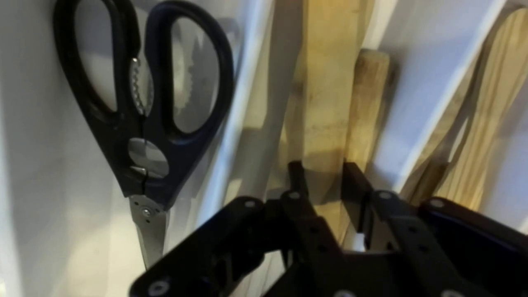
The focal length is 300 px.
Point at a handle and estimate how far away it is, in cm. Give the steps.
Position in the image: (182, 145)
Endpoints: (152, 104), (229, 106)
Size in pixels = √((229 - 152)² + (106 - 104)²) = 77 px
Physical size ≈ 3.7 cm
Distance from the camera = focal length × physical size / size in pixels = 300 × 3.7 / 77 = 14.4 cm
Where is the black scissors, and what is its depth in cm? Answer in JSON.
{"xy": [130, 123], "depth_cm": 14.8}
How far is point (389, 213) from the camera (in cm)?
11.2
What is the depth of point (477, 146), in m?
0.176
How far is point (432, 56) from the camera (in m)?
0.144
